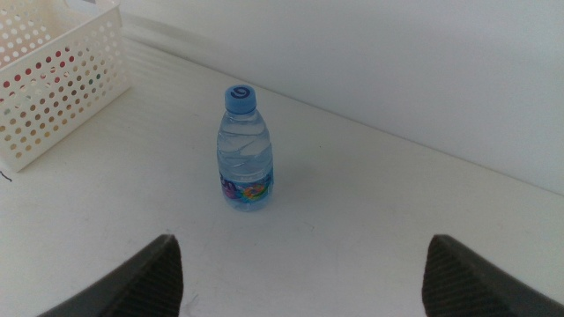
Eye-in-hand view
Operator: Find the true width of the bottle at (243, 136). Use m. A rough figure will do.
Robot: approx. 0.06 meters
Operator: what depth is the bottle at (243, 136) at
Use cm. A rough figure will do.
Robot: approx. 42 centimeters
